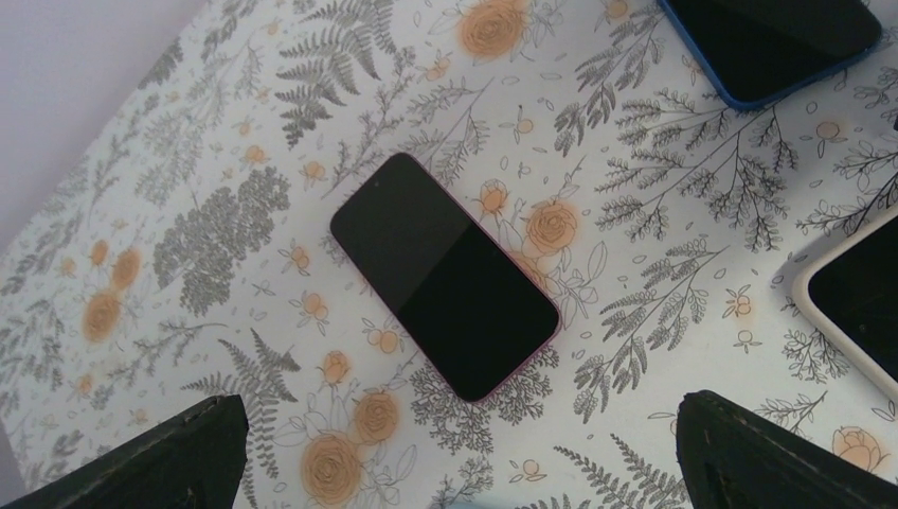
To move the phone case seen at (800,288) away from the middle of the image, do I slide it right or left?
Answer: Right.
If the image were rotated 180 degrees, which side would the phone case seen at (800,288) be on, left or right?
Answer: Left.
